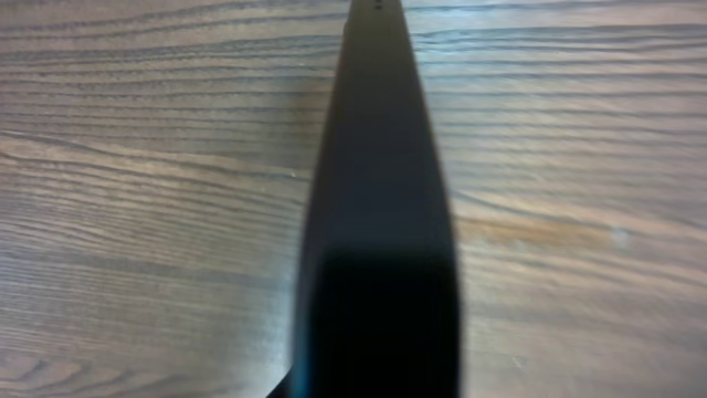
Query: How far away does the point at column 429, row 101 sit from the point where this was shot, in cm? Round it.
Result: about 19 cm
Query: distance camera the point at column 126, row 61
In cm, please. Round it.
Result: about 18 cm
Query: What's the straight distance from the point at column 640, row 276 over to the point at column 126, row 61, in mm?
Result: about 318 mm
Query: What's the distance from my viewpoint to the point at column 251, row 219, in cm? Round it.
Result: about 21 cm
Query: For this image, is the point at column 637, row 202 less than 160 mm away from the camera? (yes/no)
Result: no
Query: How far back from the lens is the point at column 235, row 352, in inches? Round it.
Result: about 10 in
